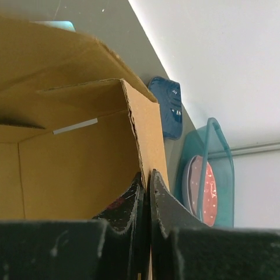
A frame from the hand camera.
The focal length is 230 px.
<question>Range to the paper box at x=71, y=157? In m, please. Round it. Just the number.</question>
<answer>0.23</answer>
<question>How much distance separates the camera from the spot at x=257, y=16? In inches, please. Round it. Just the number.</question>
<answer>19</answer>
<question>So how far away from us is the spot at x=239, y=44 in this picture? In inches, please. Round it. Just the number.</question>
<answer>21</answer>
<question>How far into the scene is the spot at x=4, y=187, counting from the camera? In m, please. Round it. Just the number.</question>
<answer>0.24</answer>
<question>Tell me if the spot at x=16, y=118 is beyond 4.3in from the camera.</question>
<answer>yes</answer>
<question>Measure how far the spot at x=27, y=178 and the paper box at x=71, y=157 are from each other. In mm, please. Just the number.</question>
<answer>64</answer>
